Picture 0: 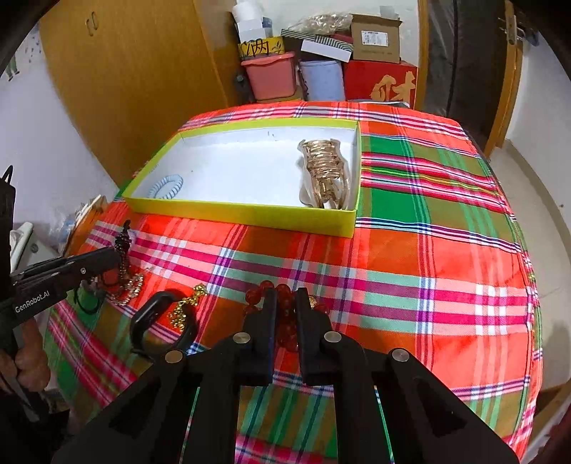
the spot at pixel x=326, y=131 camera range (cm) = 25
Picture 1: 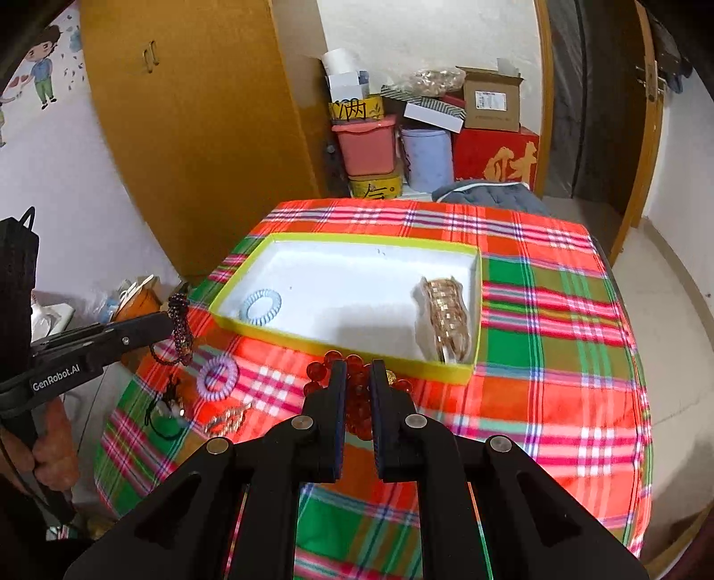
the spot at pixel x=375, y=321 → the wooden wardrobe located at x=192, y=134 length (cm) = 82
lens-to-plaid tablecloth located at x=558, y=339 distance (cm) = 22
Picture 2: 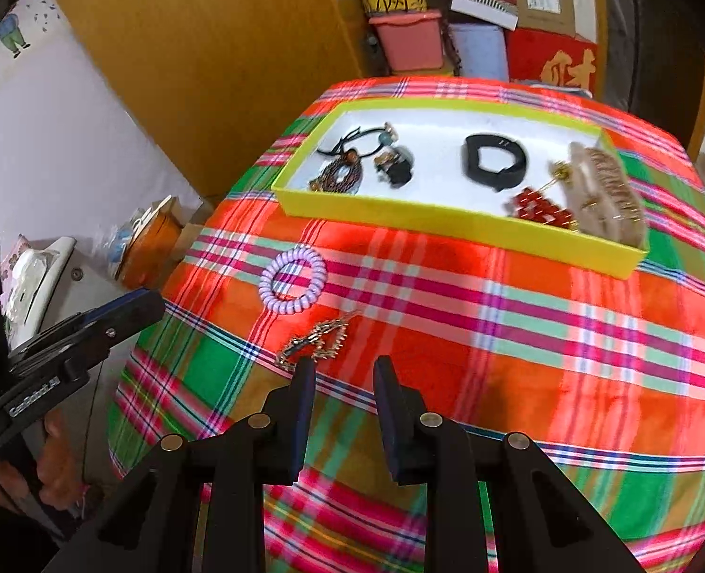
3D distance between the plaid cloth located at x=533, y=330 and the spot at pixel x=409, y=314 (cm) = 8
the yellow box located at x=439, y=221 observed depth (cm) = 18
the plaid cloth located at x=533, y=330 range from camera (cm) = 14
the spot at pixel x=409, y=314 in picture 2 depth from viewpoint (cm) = 17
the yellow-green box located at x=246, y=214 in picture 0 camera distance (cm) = 18
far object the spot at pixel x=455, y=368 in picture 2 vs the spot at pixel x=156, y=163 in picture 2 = spot at pixel x=156, y=163 in picture 2
